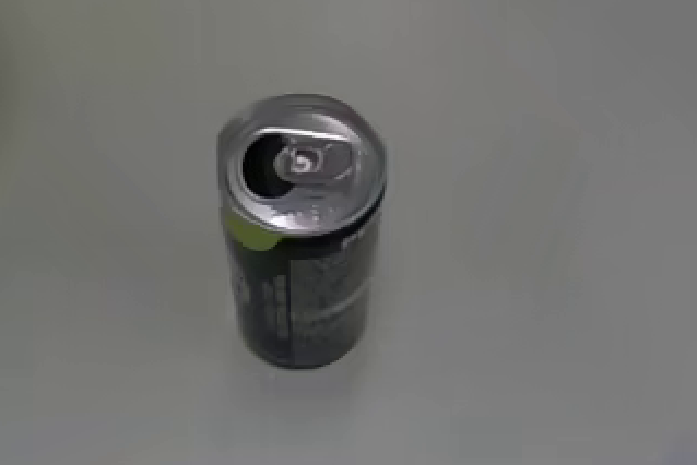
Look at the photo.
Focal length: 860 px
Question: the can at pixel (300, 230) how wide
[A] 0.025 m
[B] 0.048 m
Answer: [B]

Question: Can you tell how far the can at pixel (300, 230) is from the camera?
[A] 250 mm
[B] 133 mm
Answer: [A]

